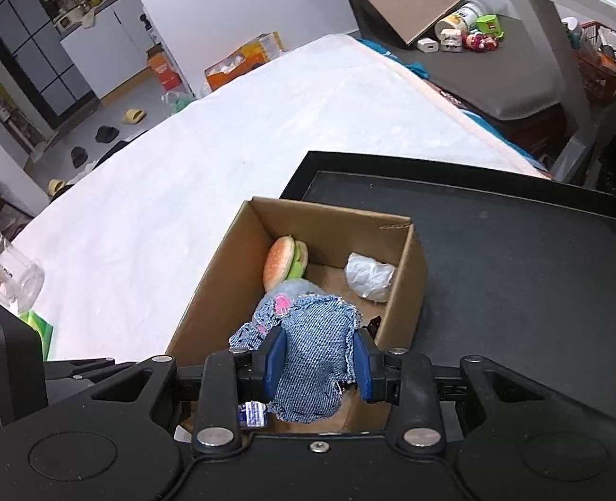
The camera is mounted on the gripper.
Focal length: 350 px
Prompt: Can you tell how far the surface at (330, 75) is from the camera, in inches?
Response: The depth is 23.2 inches.

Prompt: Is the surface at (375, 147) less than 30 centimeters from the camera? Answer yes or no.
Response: no

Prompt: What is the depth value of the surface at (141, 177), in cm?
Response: Close to 60.7 centimeters.

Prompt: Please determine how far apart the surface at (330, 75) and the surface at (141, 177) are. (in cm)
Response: It's about 40.2 centimeters.

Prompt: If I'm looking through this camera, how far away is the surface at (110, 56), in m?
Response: Roughly 2.086 meters from the viewpoint.

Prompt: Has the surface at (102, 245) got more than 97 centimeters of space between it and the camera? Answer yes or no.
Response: no

